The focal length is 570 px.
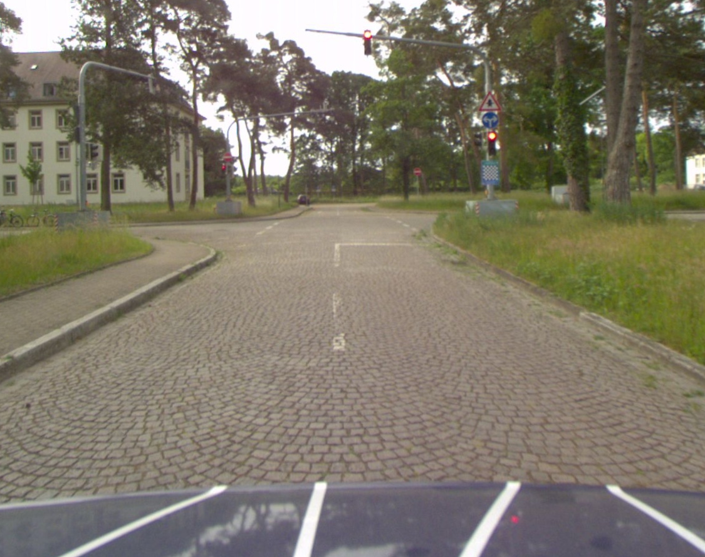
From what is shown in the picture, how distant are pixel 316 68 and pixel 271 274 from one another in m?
52.3

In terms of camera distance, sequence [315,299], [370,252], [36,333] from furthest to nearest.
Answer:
[370,252] > [315,299] > [36,333]

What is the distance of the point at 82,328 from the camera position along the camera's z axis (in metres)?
7.07

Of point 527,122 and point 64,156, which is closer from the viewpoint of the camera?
point 527,122

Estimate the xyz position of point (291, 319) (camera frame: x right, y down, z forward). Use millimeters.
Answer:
(-812, 499, 7540)

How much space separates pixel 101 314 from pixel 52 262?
3.65 metres

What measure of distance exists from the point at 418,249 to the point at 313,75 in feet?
153

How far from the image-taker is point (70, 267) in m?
10.9

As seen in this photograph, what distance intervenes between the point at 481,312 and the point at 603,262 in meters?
2.00

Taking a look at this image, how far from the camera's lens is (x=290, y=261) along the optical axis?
45.2 feet

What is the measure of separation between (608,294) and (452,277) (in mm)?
3864

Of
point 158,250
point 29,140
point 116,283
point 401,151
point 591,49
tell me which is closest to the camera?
point 116,283

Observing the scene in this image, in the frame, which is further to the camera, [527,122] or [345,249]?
[527,122]

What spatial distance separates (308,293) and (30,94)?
5090 centimetres

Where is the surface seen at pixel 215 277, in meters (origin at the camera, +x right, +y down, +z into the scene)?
(-2.89, -0.04, 11.99)

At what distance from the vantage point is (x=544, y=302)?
8607 mm

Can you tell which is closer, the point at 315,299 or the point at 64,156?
the point at 315,299

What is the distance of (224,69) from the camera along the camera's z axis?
36767 mm

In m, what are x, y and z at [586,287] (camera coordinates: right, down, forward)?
(3.09, 0.08, 7.81)

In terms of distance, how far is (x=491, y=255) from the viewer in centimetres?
1237

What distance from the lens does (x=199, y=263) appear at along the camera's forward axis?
13526 millimetres

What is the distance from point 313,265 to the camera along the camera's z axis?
510 inches

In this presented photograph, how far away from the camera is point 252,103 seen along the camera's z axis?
38821mm
